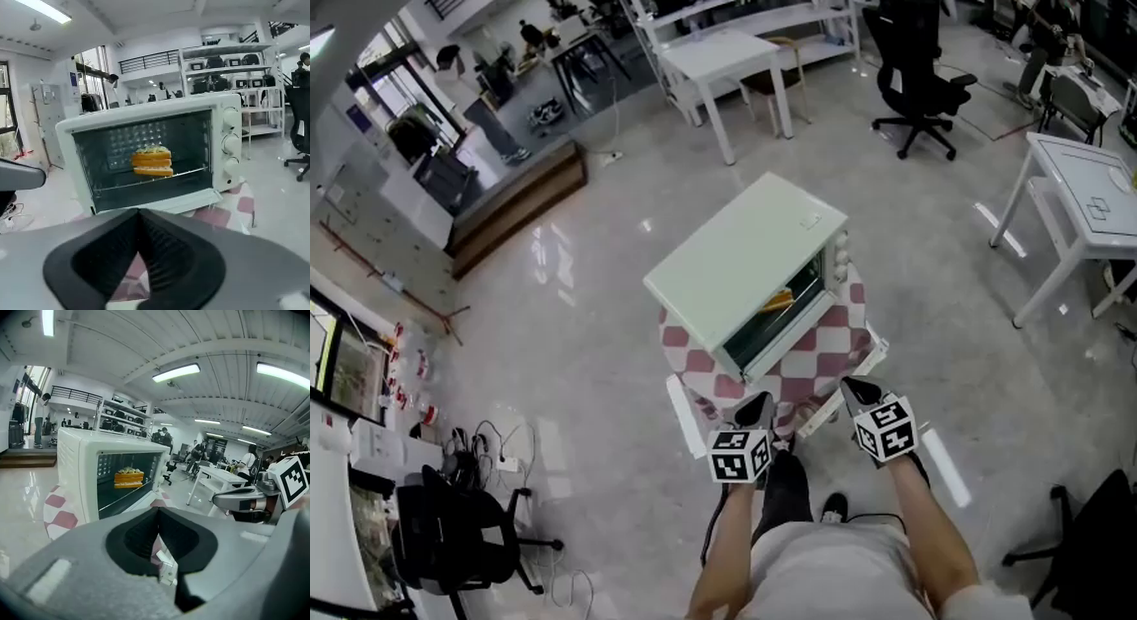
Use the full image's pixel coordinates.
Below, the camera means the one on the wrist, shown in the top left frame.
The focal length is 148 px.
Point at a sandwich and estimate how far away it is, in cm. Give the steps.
Position in the image: (151, 161)
Edge pixels: (152, 146), (152, 176)
Size in pixels = 176 - 146 = 30 px
True size ≈ 7.8 cm
Depth = focal length * true size / size in pixels = 148 * 7.8 / 30 = 38.5 cm
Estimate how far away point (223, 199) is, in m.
0.350
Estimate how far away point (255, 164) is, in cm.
184.2
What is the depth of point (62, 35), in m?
2.751
